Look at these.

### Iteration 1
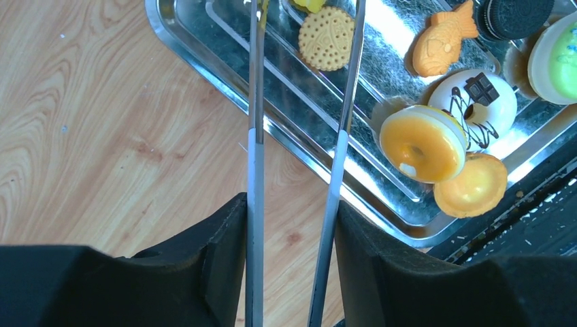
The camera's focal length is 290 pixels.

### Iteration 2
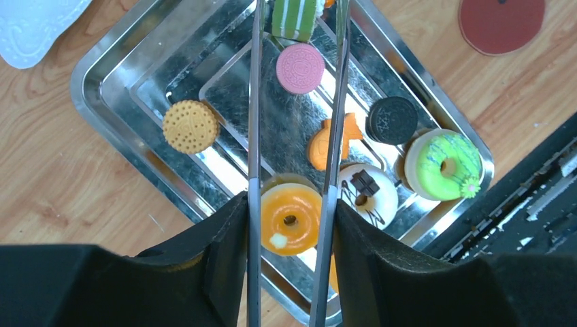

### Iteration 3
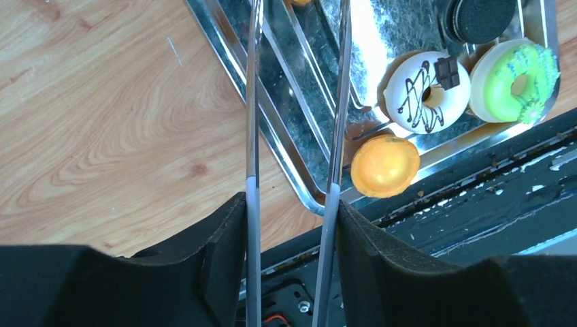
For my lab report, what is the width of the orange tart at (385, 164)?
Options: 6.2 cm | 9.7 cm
6.2 cm
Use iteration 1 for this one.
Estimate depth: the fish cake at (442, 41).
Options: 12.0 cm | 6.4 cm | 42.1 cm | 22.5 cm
22.5 cm
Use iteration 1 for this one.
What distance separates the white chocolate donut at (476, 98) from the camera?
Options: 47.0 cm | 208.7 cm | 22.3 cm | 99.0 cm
22.3 cm
